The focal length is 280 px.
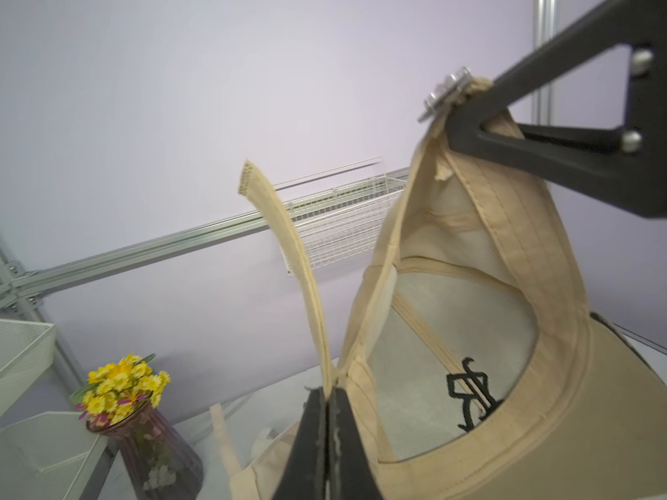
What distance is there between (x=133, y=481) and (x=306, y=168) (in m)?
0.586

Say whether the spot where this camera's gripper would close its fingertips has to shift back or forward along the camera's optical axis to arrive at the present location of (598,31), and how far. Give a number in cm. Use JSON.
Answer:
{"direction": "back", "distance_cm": 1.7}

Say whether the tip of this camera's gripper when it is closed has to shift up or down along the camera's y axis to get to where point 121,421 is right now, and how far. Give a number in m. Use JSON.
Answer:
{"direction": "down", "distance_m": 0.180}

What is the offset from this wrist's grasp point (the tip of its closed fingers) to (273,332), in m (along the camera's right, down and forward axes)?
(-0.147, 0.139, 0.595)

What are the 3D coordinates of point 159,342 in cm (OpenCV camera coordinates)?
(-39.0, 19.3, 62.4)

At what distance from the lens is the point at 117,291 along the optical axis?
0.570m

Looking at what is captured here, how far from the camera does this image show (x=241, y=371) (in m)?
0.698

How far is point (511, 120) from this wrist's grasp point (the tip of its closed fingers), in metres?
0.127

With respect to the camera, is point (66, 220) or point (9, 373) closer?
point (9, 373)

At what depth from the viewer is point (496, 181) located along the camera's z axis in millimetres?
132

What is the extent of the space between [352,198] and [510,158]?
0.518m

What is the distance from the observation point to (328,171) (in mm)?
604

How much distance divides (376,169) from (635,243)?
57.7cm

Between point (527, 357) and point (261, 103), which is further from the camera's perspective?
point (261, 103)

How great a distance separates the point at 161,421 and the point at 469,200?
565mm

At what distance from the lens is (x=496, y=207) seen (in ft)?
0.445

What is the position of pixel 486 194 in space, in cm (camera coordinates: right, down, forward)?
(7.3, -2.5, 13.5)

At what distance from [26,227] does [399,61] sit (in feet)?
2.539

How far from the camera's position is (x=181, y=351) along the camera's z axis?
644mm

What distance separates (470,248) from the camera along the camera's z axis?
0.157 m

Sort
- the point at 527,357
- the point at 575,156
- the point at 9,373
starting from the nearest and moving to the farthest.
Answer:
the point at 575,156, the point at 527,357, the point at 9,373

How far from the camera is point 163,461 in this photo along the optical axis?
1.512 ft

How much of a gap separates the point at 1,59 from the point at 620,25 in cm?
73.0

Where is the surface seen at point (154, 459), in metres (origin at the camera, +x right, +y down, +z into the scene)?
(-0.288, 0.315, 0.450)

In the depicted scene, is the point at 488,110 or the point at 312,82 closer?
the point at 488,110

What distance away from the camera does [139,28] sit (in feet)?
1.506

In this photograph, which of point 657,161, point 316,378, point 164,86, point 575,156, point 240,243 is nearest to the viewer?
point 657,161
